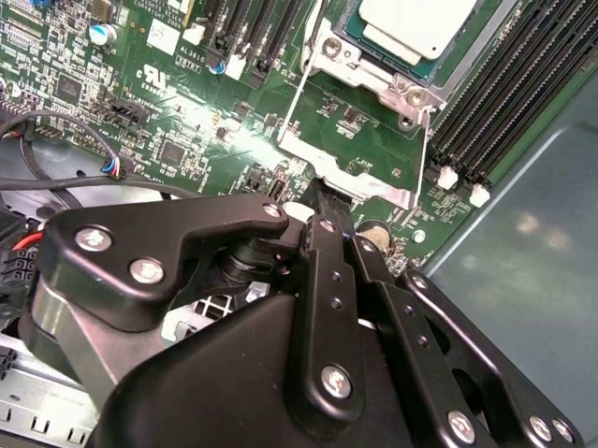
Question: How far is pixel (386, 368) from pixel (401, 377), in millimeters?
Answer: 5 mm

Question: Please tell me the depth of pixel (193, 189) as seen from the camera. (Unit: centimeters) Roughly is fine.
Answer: 21 cm

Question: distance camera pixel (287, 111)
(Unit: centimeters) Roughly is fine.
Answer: 19 cm

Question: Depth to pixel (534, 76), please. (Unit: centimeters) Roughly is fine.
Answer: 17 cm

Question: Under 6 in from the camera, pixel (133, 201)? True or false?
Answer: False

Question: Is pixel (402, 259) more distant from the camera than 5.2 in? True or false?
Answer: True

